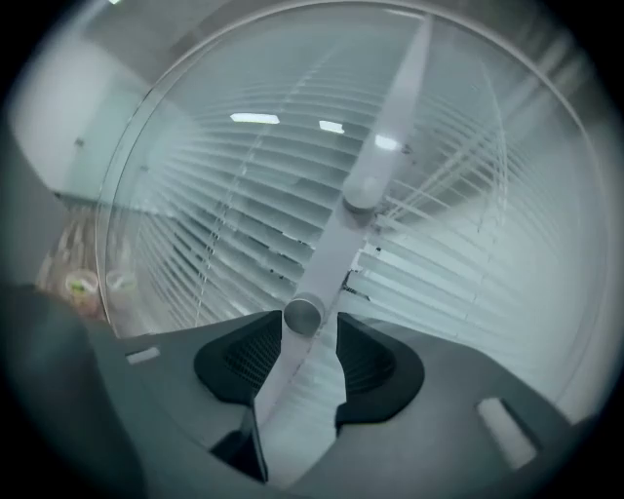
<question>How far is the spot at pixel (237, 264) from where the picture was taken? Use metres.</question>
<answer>approximately 0.179 m</answer>
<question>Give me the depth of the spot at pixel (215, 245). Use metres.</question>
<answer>approximately 0.189 m</answer>
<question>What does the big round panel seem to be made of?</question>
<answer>Clear plastic or glass</answer>
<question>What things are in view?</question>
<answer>Clear round panel, pale bar, round knobs, slatted blinds, dark gripper parts</answer>
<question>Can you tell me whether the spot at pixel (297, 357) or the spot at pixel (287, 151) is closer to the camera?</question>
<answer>the spot at pixel (297, 357)</answer>
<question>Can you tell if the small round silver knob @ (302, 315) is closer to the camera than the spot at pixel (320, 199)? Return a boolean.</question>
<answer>true</answer>
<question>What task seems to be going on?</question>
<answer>The gripper seems to be reaching toward a pale bar with round knobs, though the exact task is unclear.</answer>
